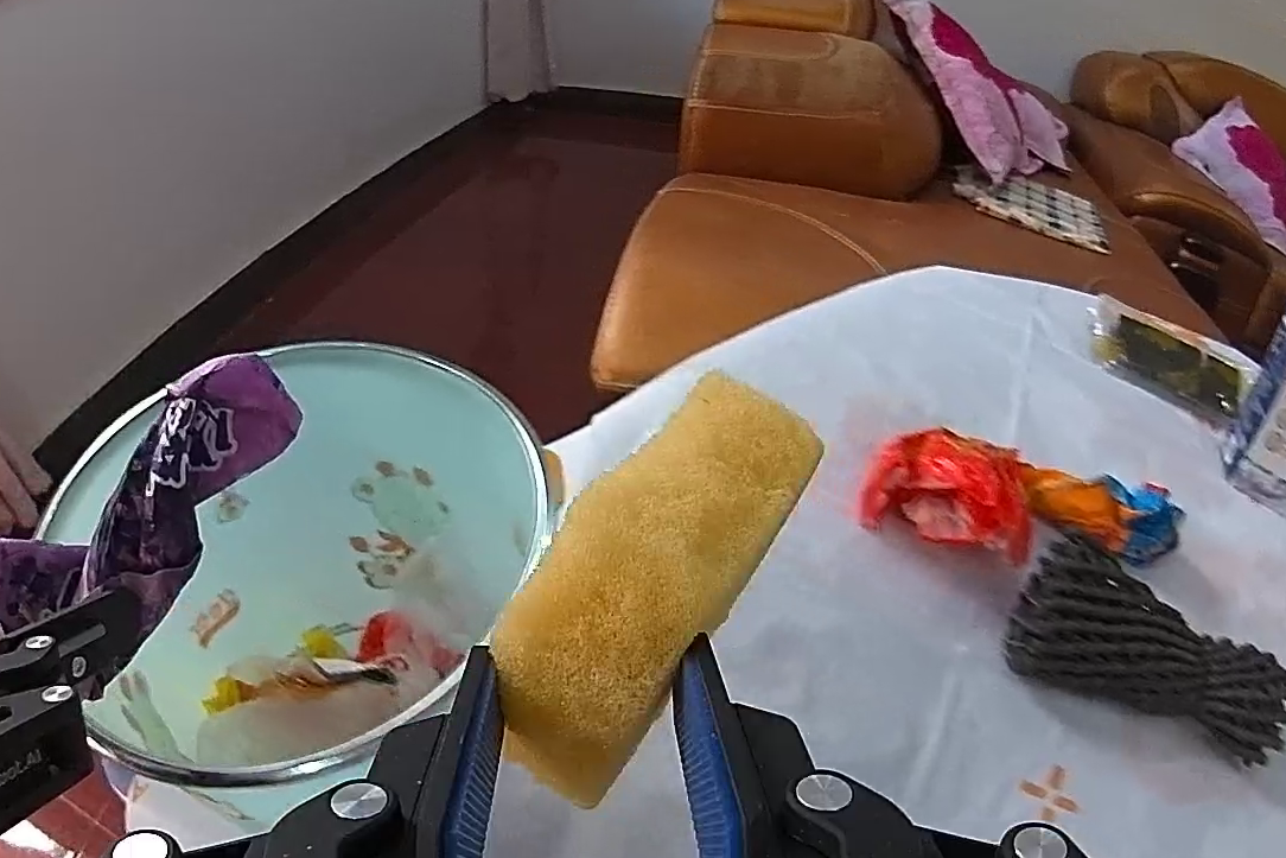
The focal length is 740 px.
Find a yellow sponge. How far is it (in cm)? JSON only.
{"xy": [649, 579], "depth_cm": 11.7}
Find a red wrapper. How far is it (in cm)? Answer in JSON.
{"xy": [946, 490], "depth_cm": 22.4}
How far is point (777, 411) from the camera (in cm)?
14.1
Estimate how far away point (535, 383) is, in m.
1.373
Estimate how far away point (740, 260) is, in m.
0.881
